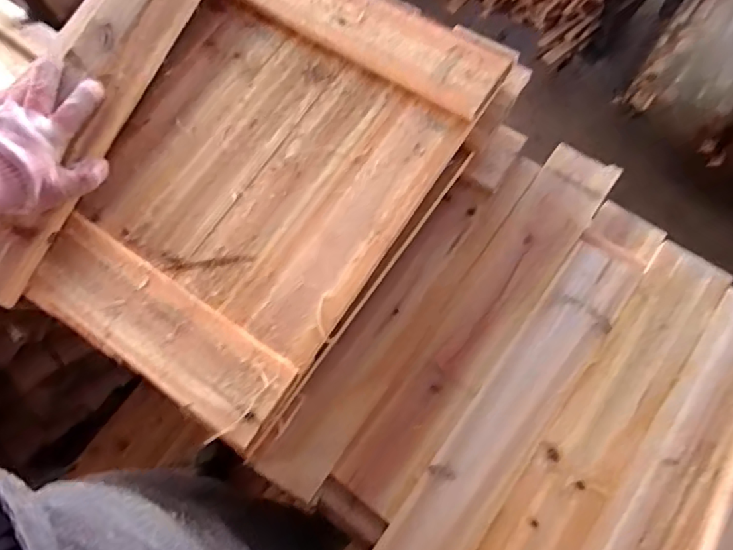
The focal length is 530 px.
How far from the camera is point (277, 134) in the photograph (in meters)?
0.586

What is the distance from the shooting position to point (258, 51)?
62.3cm

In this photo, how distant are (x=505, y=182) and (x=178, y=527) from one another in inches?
20.08

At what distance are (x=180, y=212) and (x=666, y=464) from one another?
56.4 cm

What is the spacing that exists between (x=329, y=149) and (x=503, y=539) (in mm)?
440

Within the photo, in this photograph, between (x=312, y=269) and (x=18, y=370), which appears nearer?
(x=312, y=269)

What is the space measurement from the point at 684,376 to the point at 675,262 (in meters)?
0.131

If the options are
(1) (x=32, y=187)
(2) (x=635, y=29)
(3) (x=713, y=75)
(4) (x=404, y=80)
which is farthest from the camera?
(2) (x=635, y=29)

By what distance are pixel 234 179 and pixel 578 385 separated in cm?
43.0

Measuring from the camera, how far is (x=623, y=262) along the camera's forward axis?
620 millimetres

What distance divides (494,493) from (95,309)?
0.439m

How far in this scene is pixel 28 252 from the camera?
52.4cm

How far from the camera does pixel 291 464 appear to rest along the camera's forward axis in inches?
22.57

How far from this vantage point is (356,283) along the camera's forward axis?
0.527 meters

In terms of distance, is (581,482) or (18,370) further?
(18,370)

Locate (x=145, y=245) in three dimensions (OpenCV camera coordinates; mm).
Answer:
(-229, -31, 553)

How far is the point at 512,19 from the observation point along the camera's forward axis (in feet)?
8.094

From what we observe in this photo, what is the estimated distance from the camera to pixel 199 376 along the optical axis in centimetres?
48.7

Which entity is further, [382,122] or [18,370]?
[18,370]

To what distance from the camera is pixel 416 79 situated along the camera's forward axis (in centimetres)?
57.7

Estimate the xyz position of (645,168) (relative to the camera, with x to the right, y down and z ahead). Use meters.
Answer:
(1.221, -0.466, 2.333)

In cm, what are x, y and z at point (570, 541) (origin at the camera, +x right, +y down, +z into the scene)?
(20.1, 26.4, 52.6)

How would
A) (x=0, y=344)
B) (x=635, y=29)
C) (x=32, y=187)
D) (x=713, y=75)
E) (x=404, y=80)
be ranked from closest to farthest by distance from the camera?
1. (x=32, y=187)
2. (x=404, y=80)
3. (x=0, y=344)
4. (x=713, y=75)
5. (x=635, y=29)
